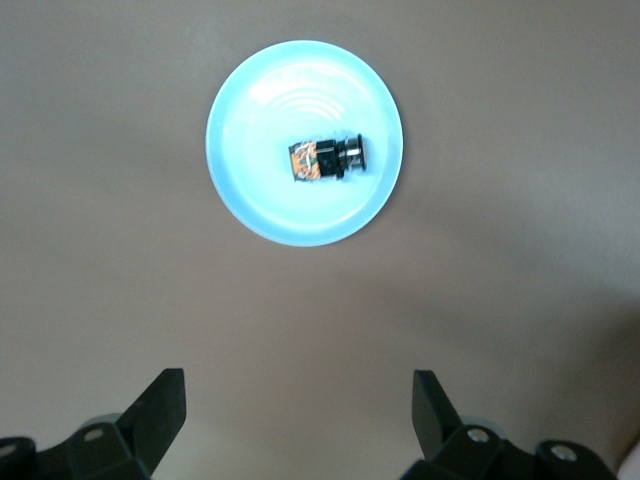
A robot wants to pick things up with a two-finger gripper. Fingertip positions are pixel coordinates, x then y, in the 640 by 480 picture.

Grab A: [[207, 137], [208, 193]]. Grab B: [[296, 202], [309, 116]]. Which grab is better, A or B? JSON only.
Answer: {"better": "B", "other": "finger_hits_object"}

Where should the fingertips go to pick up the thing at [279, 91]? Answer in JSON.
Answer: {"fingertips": [[303, 131], [306, 190]]}

